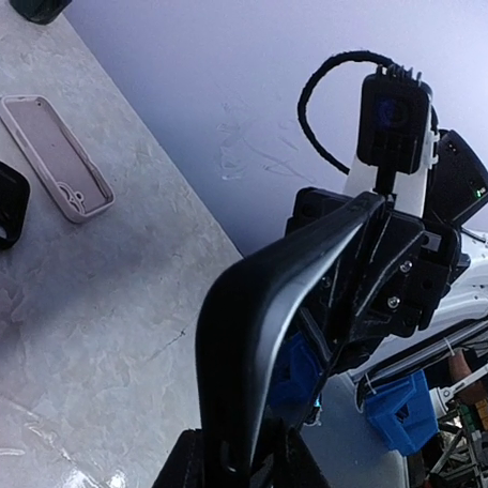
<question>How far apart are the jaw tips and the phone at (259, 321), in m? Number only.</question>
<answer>0.052</answer>
